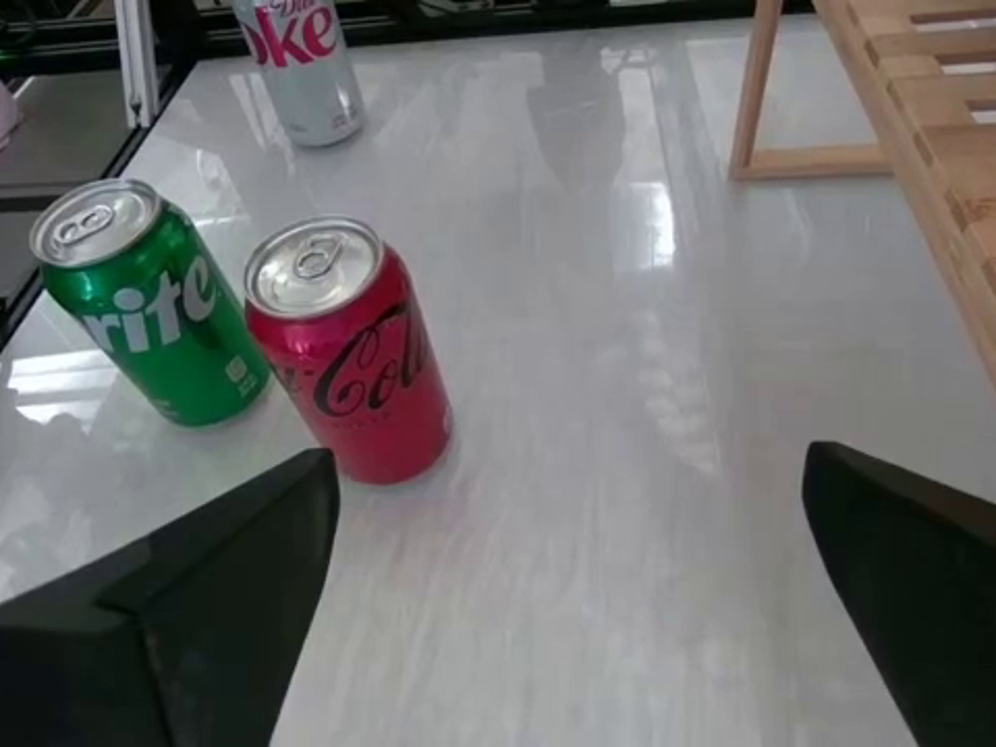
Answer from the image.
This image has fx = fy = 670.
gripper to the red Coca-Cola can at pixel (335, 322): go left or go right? Pretty sure it's left.
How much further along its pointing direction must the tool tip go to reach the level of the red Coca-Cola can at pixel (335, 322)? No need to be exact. 14 cm more.
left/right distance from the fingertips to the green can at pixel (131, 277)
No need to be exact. Best guess: 17 cm left.
